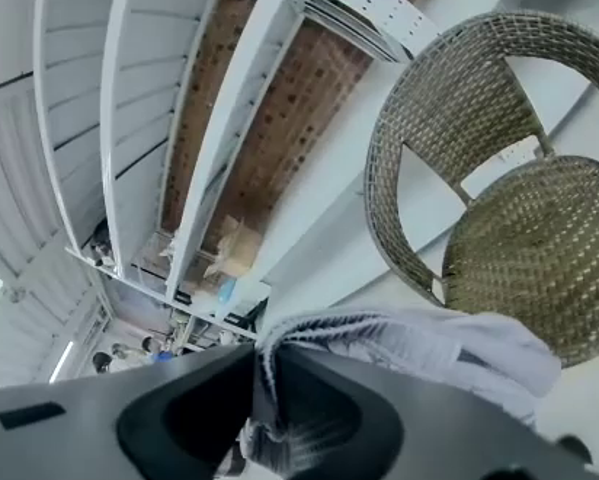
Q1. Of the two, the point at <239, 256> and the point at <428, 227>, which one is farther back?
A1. The point at <239, 256>

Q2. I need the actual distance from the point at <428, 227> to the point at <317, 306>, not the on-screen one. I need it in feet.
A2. 2.5 feet

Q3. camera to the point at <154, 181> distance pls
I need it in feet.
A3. 4.2 feet

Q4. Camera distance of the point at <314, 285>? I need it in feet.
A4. 4.7 feet

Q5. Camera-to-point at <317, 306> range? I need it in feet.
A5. 4.2 feet

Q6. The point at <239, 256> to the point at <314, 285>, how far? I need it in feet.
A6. 1.8 feet

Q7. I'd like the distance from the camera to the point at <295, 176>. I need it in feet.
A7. 4.3 feet

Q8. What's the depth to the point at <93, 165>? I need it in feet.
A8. 3.4 feet

